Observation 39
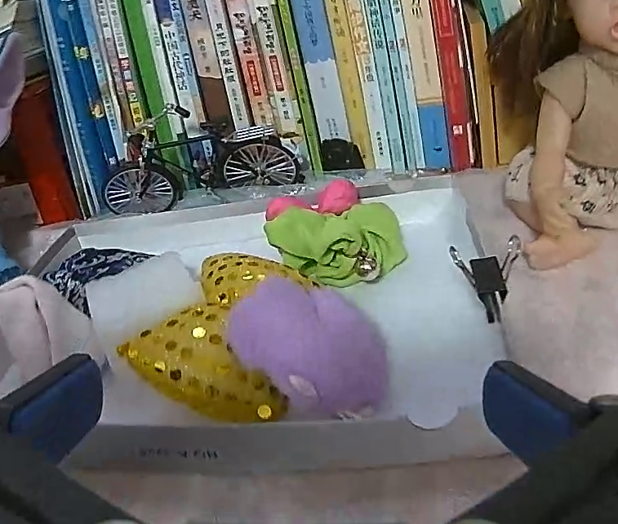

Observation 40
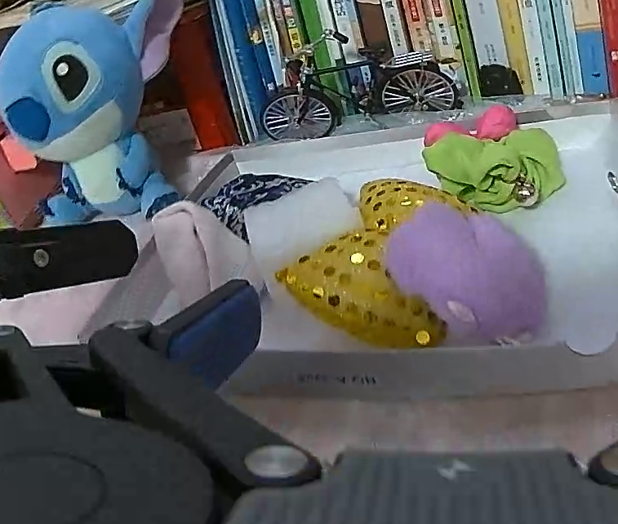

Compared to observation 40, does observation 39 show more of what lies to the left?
no

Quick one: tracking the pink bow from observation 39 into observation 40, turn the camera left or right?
right

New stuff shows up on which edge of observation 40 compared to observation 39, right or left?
left

